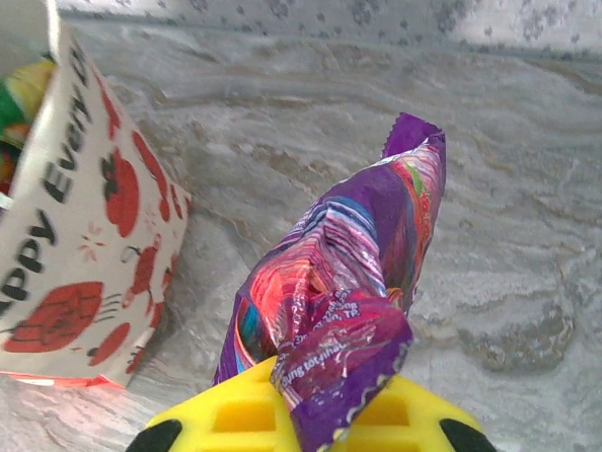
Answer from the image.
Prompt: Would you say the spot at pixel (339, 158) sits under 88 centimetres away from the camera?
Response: Yes.

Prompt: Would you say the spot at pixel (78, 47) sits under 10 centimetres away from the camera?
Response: No.

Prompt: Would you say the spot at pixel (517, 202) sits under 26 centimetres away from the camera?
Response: No.

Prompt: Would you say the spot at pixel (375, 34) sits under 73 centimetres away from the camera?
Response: Yes.

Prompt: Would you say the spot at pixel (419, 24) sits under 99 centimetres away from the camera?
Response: Yes.

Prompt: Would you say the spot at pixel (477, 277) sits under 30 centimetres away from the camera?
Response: No.

